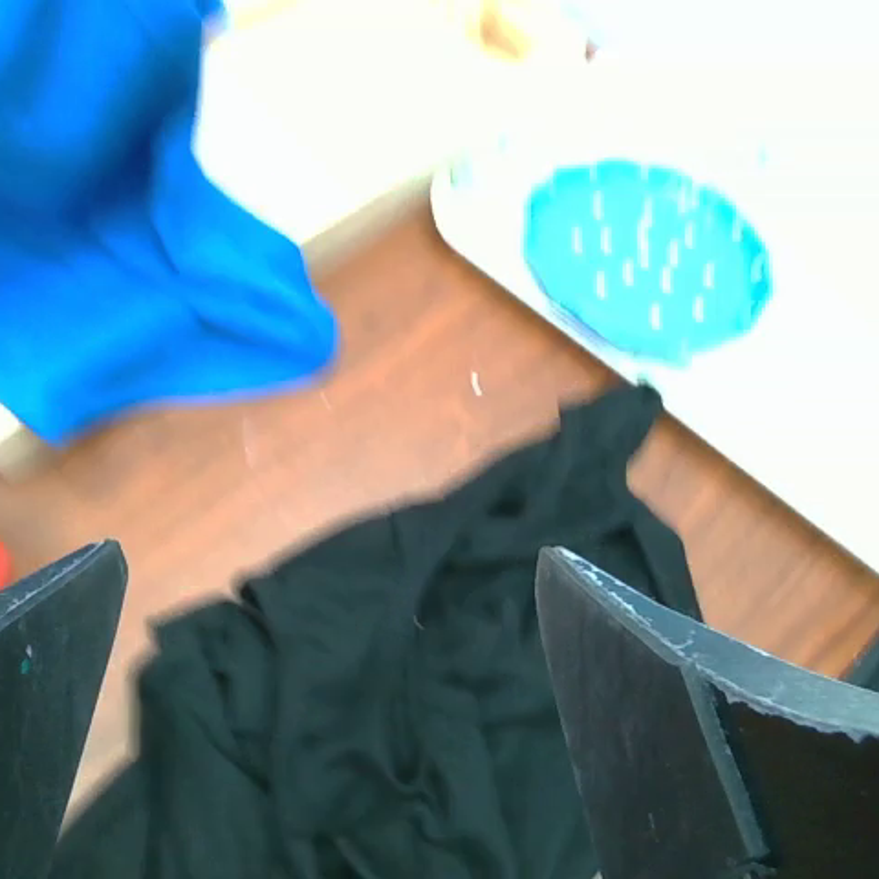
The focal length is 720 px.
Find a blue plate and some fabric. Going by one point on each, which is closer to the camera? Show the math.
Blue plate: pixel (641, 251), depth ≈ 54.6 cm
Fabric: pixel (15, 132), depth ≈ 33.1 cm
Compare the depths: 33.1 < 54.6
Answer: fabric
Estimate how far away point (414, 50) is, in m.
0.65
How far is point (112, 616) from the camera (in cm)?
14.1
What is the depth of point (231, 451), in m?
0.45
